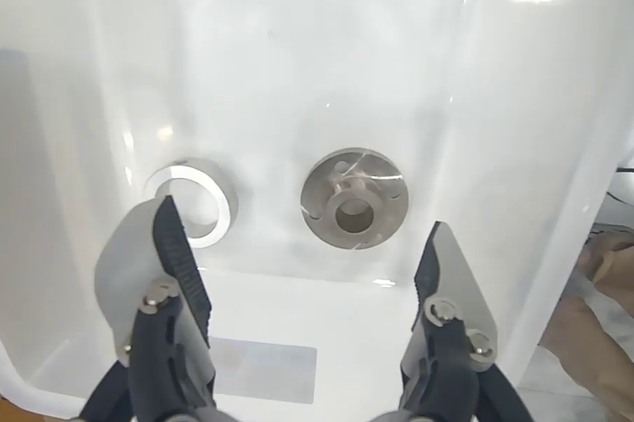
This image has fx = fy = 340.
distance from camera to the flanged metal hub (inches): 7.2
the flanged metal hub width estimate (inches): 2.2
